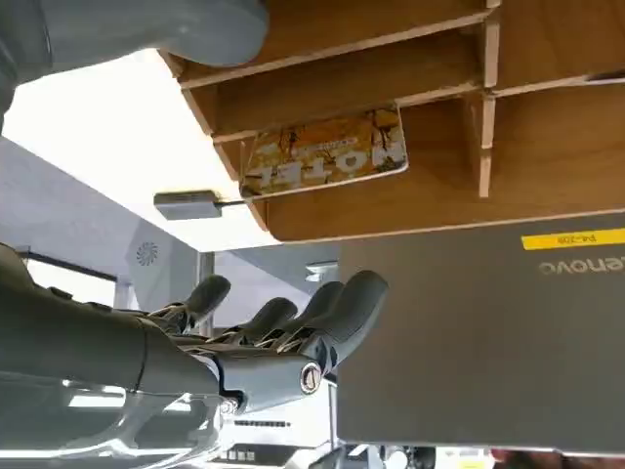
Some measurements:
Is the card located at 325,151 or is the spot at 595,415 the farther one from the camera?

the spot at 595,415

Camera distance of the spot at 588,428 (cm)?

approx. 26.3 centimetres

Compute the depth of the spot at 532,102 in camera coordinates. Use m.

approx. 0.205 metres

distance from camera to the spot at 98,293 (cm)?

approx. 359.1 centimetres

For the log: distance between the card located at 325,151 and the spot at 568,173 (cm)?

approx. 10.9 centimetres

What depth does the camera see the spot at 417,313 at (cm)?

approx. 32.6 centimetres

